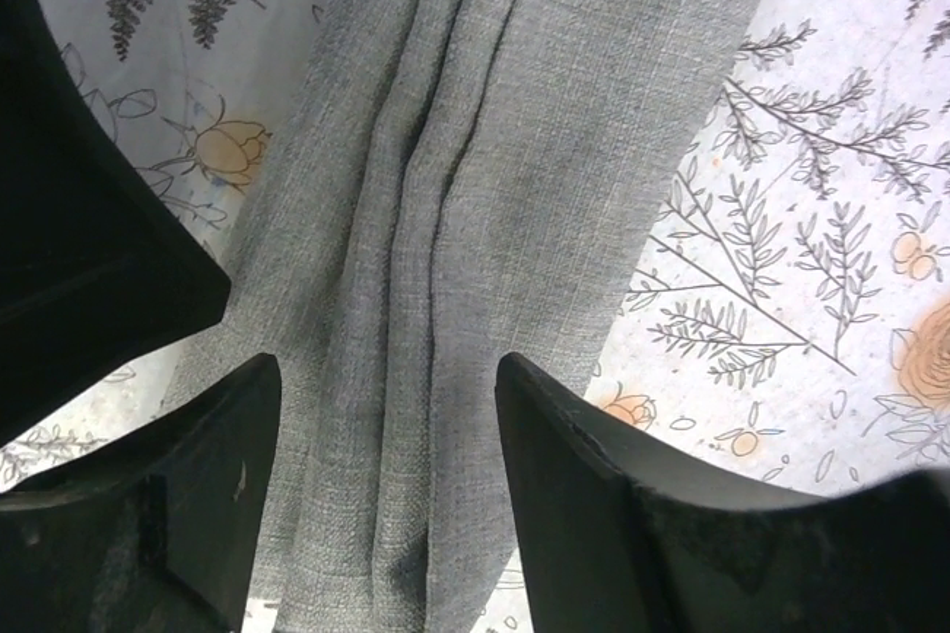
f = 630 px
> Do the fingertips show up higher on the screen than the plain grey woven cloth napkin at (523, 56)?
No
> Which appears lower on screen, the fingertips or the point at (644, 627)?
The point at (644, 627)
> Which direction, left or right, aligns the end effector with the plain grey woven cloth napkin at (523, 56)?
Right
